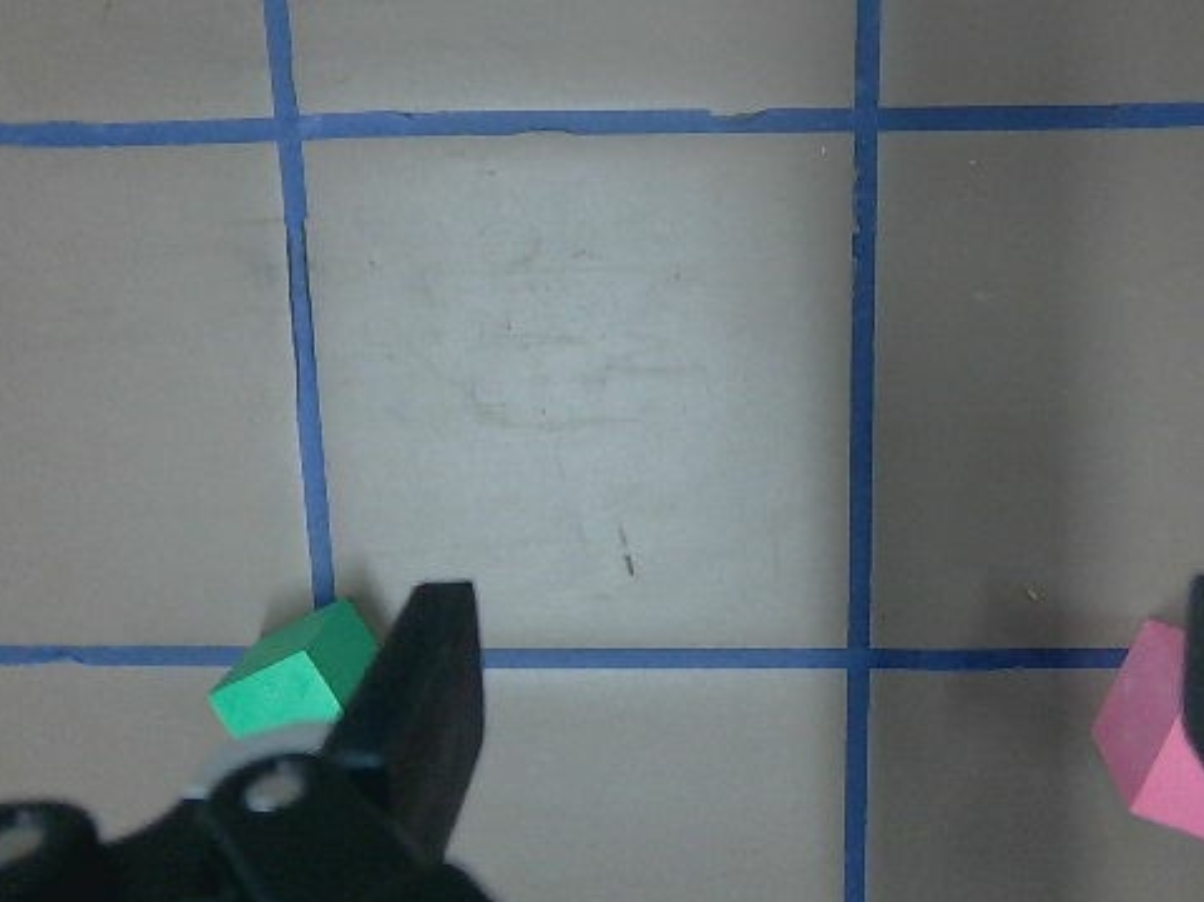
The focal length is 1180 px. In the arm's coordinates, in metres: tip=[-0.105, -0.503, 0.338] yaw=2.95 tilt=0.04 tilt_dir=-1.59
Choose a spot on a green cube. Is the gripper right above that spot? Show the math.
Green cube: at (300, 674)
Spot straight below the gripper: (798, 274)
Gap right in the image ≈ -0.204 m
Gap up in the image ≈ -0.155 m
Image right, in the arm's axes = (cos(yaw), sin(yaw)) = (cos(2.95), sin(2.95)) = (-0.982, 0.190)
Image up, in the arm's axes = (-sin(yaw), cos(yaw)) = (-0.190, -0.982)
Move = gap right * image right + gap up * image up = -0.204 * (-0.982, 0.190) + (-0.155) * (-0.190, -0.982) = (0.230, 0.113) m
Target = tip + move = (-0.105, -0.503) + (0.230, 0.113) = (0.125, -0.390) m
Length of the move = sqrt(0.230^2 + 0.113^2) = 0.256 m
Lined up (within 0.02 m)? 0.256 >= 0.02, so no
